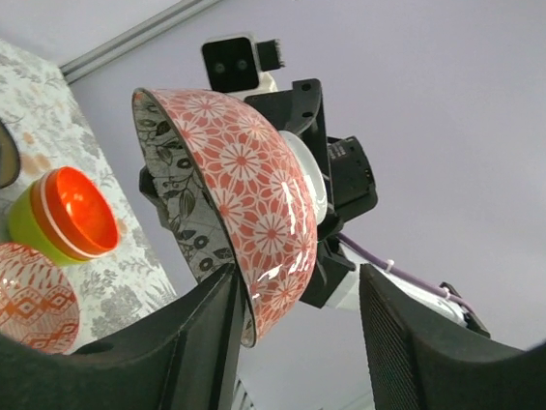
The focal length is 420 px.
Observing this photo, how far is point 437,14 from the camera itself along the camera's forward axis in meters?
0.833

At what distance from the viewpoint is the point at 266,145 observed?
149 millimetres

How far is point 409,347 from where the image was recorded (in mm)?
74

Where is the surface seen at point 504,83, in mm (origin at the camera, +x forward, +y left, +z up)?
(820, -478, 250)

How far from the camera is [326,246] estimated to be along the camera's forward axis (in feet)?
1.337

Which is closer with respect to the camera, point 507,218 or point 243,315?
point 243,315

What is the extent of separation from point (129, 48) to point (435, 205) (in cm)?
71.3

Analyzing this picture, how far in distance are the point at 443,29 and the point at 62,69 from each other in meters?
0.786

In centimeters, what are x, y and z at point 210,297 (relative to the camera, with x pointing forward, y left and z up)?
(10.6, 1.6, -2.3)

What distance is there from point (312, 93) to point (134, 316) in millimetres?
506

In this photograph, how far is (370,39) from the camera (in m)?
0.849

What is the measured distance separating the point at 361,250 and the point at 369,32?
0.573 m

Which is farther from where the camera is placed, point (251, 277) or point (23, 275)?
point (23, 275)

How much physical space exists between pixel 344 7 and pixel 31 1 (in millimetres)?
557

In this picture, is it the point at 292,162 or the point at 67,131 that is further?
the point at 67,131

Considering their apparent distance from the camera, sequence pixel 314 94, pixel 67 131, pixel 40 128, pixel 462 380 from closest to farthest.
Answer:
pixel 462 380
pixel 314 94
pixel 40 128
pixel 67 131

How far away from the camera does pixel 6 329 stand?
1.378ft

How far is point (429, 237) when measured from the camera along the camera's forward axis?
2.799ft

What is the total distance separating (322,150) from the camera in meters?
0.291

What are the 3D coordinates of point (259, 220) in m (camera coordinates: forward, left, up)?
(0.138, 0.004, -0.005)

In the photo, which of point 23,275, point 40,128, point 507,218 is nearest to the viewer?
point 23,275

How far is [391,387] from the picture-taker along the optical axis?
0.088 metres

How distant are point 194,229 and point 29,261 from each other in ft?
1.003
